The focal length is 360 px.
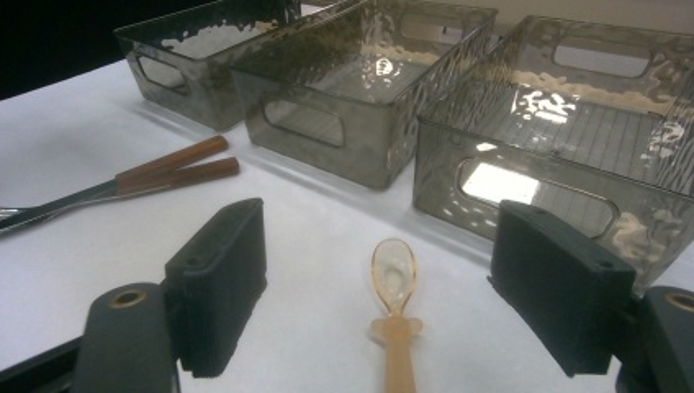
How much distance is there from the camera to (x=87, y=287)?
0.23m

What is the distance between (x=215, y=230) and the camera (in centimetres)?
8.0

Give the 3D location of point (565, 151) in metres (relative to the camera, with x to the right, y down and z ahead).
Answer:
(0.198, -0.042, 0.317)

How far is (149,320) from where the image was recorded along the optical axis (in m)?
0.06

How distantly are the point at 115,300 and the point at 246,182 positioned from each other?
0.25 m

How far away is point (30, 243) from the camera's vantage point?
10.24 inches

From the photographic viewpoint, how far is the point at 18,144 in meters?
0.36

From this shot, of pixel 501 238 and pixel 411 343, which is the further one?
pixel 411 343

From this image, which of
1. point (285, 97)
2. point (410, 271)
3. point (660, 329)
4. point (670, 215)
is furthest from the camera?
point (285, 97)

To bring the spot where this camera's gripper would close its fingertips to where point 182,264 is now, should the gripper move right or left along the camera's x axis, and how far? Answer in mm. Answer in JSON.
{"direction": "left", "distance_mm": 40}

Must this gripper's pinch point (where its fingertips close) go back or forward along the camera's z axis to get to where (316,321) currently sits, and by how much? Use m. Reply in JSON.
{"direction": "forward", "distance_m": 0.093}

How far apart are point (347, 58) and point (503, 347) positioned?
1.269ft

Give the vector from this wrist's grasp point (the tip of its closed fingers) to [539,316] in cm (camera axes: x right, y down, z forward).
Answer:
(3.6, 1.9, -3.0)

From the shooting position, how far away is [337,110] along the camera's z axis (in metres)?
0.25

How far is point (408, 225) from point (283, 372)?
0.13 metres

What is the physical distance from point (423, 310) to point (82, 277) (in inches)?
8.79

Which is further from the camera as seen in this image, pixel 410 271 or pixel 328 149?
pixel 328 149

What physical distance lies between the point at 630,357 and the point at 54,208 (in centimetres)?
35.5

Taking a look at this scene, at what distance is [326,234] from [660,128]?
341 mm

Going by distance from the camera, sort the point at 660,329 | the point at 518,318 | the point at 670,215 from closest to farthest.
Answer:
the point at 660,329 < the point at 670,215 < the point at 518,318

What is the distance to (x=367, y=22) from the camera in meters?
0.47

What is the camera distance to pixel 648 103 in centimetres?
35.5

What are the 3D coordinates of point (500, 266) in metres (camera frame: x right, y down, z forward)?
(0.042, 0.019, 0.097)

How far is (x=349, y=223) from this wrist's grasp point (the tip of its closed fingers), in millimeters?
151

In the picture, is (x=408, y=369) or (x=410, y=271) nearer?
(x=408, y=369)

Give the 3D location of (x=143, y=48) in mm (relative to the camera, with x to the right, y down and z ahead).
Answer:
(-204, -151, 356)

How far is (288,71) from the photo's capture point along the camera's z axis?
1.200 ft
